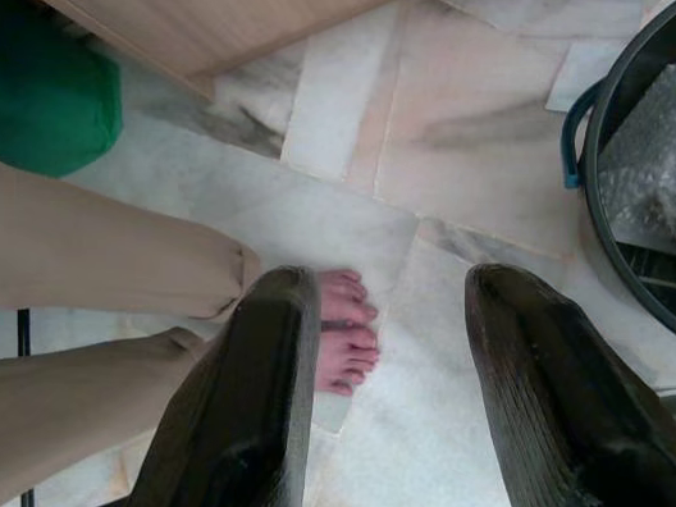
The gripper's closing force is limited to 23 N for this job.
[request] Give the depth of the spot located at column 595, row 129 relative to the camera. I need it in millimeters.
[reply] Approx. 366 mm.
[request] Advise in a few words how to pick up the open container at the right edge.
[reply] Lift it upright by its handle
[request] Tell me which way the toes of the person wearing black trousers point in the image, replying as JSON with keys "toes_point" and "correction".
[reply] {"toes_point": "right", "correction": "the trousers are beige, not black"}
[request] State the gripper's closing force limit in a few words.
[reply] 23 N
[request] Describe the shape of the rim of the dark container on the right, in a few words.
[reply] Round, curved rim
